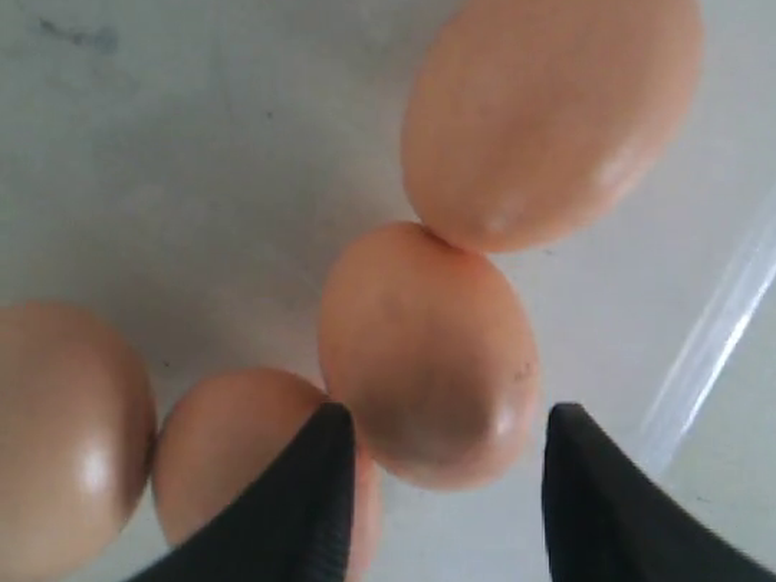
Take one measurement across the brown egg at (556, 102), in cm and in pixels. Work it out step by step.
Actual span ≈ 4.6 cm
Opposite edges: (410, 102), (689, 102)
Span in pixels = 689 − 410 = 279 px
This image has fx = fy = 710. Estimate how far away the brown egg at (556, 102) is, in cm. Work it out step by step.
Depth = focal length × actual span / span in pixels = 710 × 4.6 / 279 = 11.7 cm
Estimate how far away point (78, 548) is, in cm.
13.0
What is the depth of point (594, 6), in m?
0.107
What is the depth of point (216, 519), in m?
0.082
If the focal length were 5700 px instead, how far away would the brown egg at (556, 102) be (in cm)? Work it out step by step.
Depth = focal length × actual span / span in pixels = 5700 × 4.6 / 279 = 94.0 cm
